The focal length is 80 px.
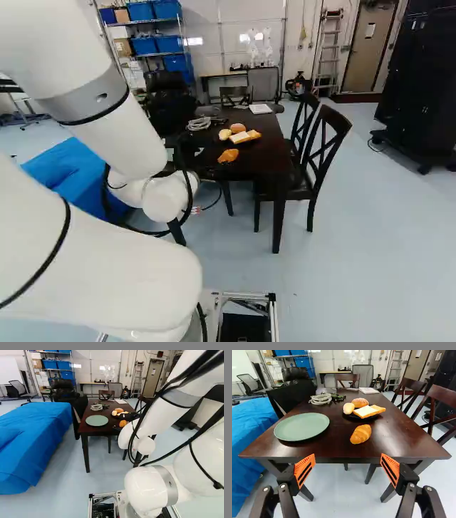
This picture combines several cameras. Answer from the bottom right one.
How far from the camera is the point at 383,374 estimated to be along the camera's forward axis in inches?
155.35

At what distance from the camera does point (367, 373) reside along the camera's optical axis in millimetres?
1828

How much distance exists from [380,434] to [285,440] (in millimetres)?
406

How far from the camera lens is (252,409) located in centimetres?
110.7

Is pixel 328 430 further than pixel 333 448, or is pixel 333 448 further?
pixel 328 430

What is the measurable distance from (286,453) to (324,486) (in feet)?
2.437

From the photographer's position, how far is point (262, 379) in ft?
10.407

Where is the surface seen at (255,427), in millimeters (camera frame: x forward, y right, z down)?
(812, -923, -103)

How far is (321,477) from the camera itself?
3.125ft

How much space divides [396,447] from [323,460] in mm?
286

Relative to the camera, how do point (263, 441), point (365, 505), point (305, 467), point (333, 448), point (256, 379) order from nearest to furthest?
point (305, 467) → point (333, 448) → point (263, 441) → point (365, 505) → point (256, 379)

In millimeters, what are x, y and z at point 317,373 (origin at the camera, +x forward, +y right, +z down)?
(3445, -1237, -2683)

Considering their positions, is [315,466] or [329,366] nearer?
[315,466]

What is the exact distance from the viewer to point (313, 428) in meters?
0.414

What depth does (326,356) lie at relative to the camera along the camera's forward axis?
312.7cm

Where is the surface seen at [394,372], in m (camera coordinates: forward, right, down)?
(3.959, 2.275, -3.171)

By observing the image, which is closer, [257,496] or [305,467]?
[257,496]

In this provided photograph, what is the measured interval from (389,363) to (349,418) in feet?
16.080

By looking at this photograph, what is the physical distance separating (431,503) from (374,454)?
0.216 m

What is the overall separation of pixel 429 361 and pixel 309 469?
262.80 inches

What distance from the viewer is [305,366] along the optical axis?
264.3cm

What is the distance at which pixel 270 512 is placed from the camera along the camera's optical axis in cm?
8.9

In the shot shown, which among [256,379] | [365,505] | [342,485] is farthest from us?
[256,379]
